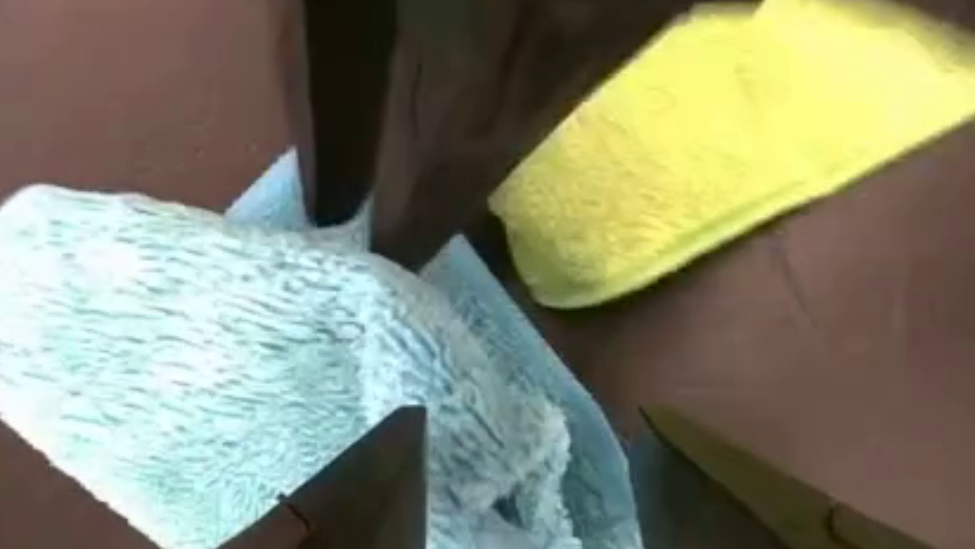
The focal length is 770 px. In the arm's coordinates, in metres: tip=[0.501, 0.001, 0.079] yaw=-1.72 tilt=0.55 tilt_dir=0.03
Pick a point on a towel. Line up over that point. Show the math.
Towel: pixel (195, 344)
Where the gripper would land: (529, 435)
Gap right in the picture ≈ -0.065 m
Gap up in the picture ≈ 0.017 m
Picture right, in the arm's axes = (cos(yaw), sin(yaw)) = (cos(-1.72), sin(-1.72)) = (-0.149, -0.989)
Picture up, in the arm's axes = (-sin(yaw), cos(yaw)) = (0.989, -0.149)
Move = gap right × picture right + gap up × picture up = -0.065 × (-0.149, -0.989) + 0.017 × (0.989, -0.149) = (0.026, 0.062) m
New position = tip + move = (0.501, 0.001) + (0.026, 0.062) = (0.527, 0.063) m
Length of the move = √(0.026² + 0.062²) = 0.067 m
Lined up before the move (within 0.02 m)? 0.067 ≥ 0.02, so no
